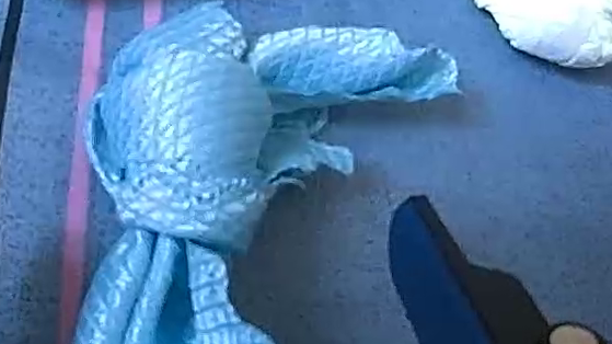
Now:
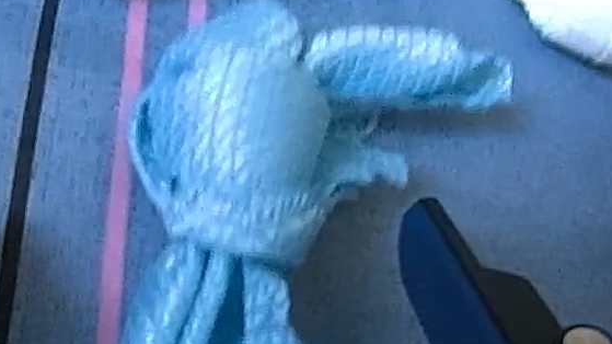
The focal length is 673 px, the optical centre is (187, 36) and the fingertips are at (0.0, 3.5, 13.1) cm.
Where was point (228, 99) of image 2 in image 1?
[170, 94]
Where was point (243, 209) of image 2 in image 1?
[184, 194]
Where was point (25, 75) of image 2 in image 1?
out of view
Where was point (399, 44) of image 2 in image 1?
[340, 41]
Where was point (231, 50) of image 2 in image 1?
[174, 50]
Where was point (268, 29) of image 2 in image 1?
[211, 29]
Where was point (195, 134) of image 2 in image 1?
[140, 127]
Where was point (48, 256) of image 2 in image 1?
[12, 251]
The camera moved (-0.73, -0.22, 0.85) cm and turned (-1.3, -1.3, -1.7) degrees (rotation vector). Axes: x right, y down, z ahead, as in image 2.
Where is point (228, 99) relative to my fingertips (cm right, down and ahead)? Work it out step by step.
Same point in image 1: (170, 94)
Lens distortion: small
With the camera's turn undone = (170, 94) rotated by (1.3, 1.3, 1.7) degrees = (184, 78)
Shift in x = 184 − 228 = -44 px
Pixels from centre = 184 − 187 = -3 px
Depth = (focal length × move right − pixels from centre × move ahead) / shift = (673 × (-0.73) − (-3) × 0.85) / (-44) = (-491.29 − (-2.55)) / (-44) = -488.74 / (-44) = 11.1 cm
Right of the camera = (x − centre x) × depth / focal length = (228 − 187) × 11.1 / 673 = 0.7 cm
Down from the camera = (y − centre y) × depth / focal length = (99 − 36) × 11.1 / 673 = 1.0 cm
From the fingertips = (right, down, depth) − fingertips = (0.7, 1.0, 11.1) − (0.0, 3.5, 13.1) = (0.7, -2.5, -2.0) cm
Between the fingers? no
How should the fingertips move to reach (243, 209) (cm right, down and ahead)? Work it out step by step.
Same point in image 1: (184, 194)
Lens distortion: small
With the camera's turn undone = (184, 194) rotated by (1.3, 1.3, 1.7) degrees = (195, 178)
Shift in x = 195 − 243 = -48 px
Pixels from centre = 195 − 187 = 8 px
Depth = (focal length × move right − pixels from centre × move ahead) / shift = (673 × (-0.73) − 8 × 0.85) / (-48) = (-491.29 − 6.8) / (-48) = -498.09 / (-48) = 10.4 cm
Right of the camera = (x − centre x) × depth / focal length = (243 − 187) × 10.4 / 673 = 0.9 cm
Down from the camera = (y − centre y) × depth / focal length = (209 − 36) × 10.4 / 673 = 2.7 cm
From the fingertips = (right, down, depth) − fingertips = (0.9, 2.7, 10.4) − (0.0, 3.5, 13.1) = (0.9, -0.8, -2.7) cm
Between the fingers? maybe
